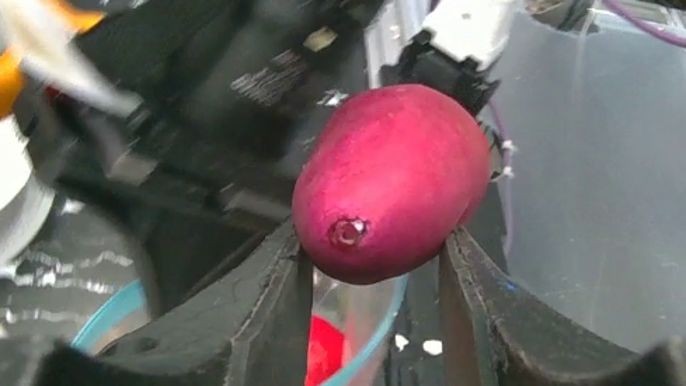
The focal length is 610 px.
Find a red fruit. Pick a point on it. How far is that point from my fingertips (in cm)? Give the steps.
Where the fingertips would meet: pixel (375, 232), depth ≈ 14.9 cm
Red fruit: pixel (393, 178), depth ≈ 10.6 cm
Ahead = object depth - fingertip depth = 10.6 - 14.9 = -4.3 cm
Right of the fingertips ≈ 0.4 cm
Down from the fingertips ≈ -1.4 cm
Straight-line distance = √(ahead² + right² + down²) = √((-4.3)² + 0.4² + (-1.4)²) = 4.5 cm
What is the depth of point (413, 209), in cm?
10.6
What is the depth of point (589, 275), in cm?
60.5
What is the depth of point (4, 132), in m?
0.45
